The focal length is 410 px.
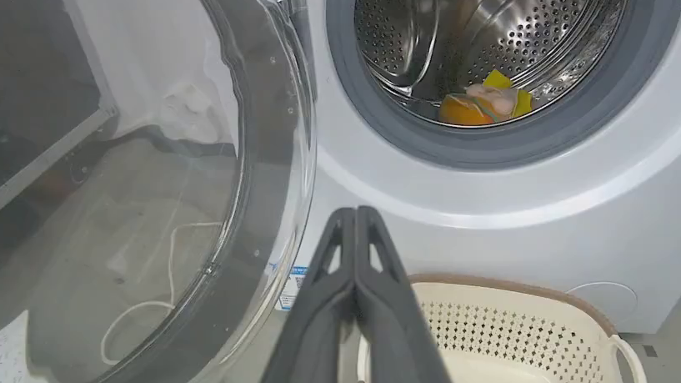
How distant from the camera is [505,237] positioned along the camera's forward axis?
52.0 cm

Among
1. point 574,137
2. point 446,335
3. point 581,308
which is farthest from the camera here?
point 446,335

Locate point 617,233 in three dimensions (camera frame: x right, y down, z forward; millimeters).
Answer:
(346, 53, 487)

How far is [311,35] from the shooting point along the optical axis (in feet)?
1.40

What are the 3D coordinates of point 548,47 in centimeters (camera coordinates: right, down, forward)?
(36.1, -25.0, 68.6)

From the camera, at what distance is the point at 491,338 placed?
592 millimetres

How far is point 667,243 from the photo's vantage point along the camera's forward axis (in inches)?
18.98

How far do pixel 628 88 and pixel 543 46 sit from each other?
1.084ft

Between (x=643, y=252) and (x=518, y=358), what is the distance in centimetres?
23.1

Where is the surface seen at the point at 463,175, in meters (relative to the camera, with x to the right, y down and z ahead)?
(0.153, -0.019, 0.497)

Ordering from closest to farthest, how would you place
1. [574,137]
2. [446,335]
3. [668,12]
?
[668,12] → [574,137] → [446,335]

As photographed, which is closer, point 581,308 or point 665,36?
point 665,36

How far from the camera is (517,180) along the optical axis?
487mm

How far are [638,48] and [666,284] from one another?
0.34 meters

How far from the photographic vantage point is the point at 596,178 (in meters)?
0.47

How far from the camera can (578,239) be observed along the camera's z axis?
0.50 m

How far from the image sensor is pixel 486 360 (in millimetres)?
605

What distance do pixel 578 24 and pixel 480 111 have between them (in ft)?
0.72

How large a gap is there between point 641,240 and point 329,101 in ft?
1.39

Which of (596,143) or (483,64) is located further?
(483,64)

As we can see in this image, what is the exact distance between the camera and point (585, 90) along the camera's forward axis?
44.6 cm

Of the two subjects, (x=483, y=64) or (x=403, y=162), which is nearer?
(x=403, y=162)

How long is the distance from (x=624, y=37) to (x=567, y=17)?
0.30m
